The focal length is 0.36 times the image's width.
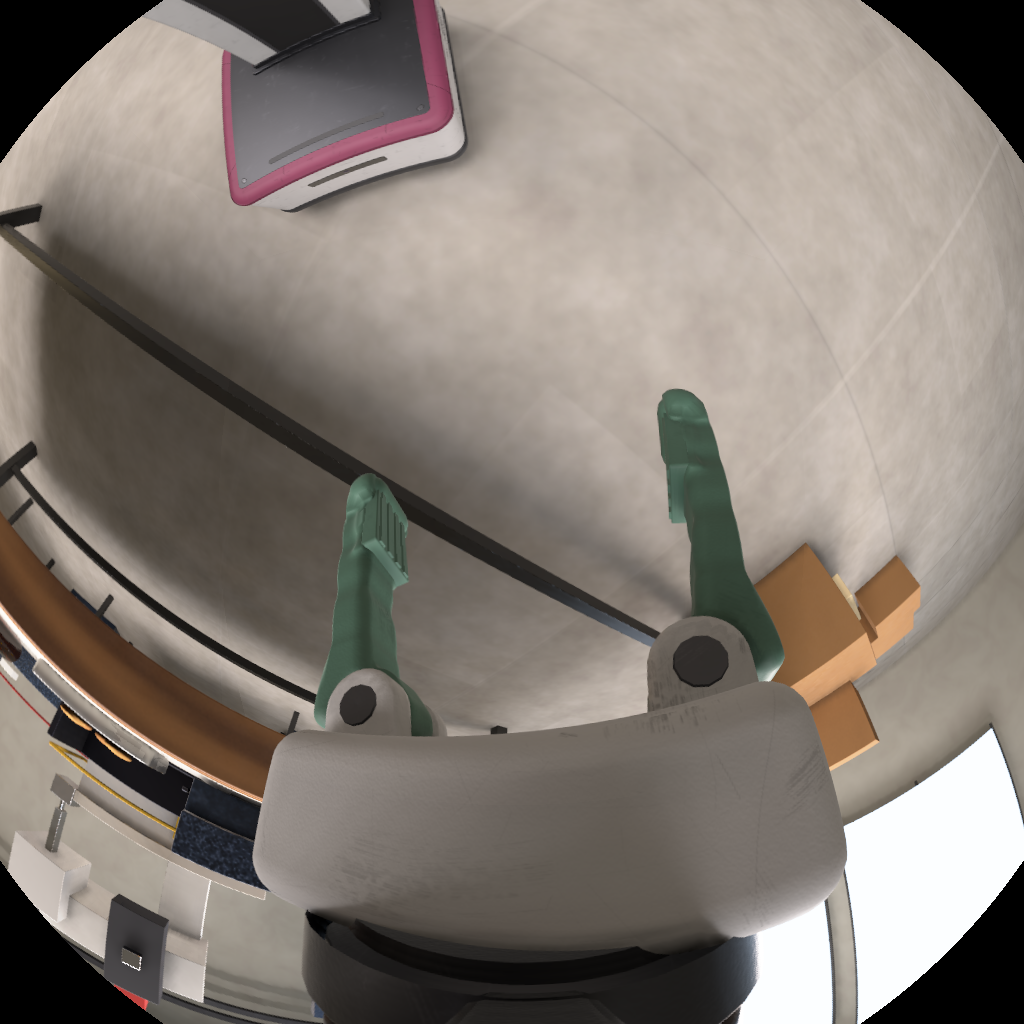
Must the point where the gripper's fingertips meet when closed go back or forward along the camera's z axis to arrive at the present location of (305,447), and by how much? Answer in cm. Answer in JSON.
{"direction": "forward", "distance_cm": 49.1}

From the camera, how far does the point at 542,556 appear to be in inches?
42.22

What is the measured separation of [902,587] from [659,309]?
1705 mm

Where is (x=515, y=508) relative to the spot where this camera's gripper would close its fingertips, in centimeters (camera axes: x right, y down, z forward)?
(0.6, 0.9, 83.9)

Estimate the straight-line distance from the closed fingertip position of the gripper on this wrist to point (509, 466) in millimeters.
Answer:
771

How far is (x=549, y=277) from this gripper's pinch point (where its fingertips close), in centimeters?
67.8

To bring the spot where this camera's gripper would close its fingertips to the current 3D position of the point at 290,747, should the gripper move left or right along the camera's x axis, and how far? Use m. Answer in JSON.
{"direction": "left", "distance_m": 0.040}

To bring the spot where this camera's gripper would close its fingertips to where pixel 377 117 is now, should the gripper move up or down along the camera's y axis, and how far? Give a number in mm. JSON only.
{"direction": "up", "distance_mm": 529}

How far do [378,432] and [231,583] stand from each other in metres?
1.029

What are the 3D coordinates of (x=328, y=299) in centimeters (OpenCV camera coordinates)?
(-39.8, -46.1, 65.1)

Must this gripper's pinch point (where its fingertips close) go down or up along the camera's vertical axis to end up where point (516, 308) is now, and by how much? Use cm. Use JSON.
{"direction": "up", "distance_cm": 39.4}

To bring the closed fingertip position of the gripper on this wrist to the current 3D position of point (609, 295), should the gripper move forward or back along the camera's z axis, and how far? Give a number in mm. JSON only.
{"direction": "forward", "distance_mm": 521}

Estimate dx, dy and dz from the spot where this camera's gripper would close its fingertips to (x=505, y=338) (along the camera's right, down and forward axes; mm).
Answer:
(-17, -342, 583)

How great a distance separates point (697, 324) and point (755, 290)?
0.588ft

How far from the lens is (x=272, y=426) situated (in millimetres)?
596

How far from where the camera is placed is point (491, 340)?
0.721 meters

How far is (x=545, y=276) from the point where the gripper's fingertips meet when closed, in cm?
67.8

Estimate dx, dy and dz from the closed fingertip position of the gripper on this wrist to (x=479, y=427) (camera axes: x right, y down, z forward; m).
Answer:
(-0.078, -0.176, 0.705)

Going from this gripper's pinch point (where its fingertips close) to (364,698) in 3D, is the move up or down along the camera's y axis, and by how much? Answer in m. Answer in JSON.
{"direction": "down", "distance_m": 0.055}

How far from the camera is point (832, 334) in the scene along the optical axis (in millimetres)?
633
